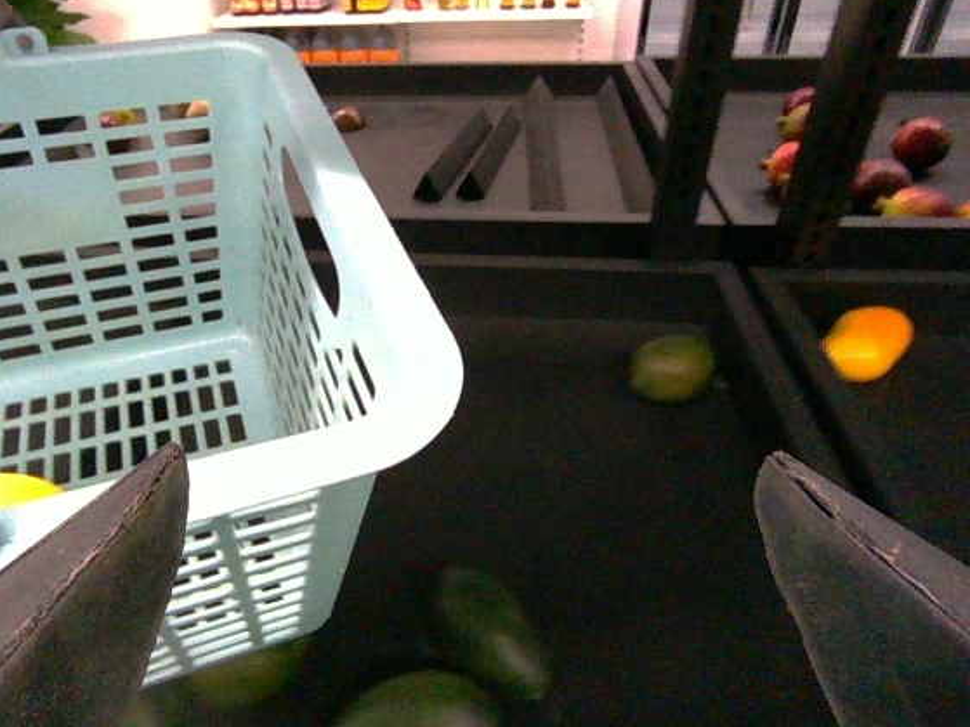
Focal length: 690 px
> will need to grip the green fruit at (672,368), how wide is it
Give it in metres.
0.085 m
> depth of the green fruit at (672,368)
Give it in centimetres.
69.8 cm
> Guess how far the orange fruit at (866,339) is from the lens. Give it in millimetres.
729 mm
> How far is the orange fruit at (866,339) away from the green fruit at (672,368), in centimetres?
22.4 cm
